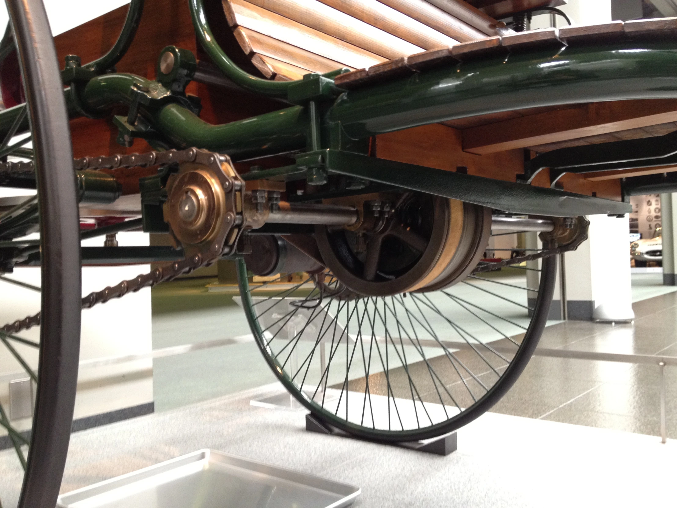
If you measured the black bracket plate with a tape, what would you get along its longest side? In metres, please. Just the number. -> 0.44
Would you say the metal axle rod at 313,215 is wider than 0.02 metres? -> Yes
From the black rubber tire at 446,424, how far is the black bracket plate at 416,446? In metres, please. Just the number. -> 0.17
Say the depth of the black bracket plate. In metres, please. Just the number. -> 3.03
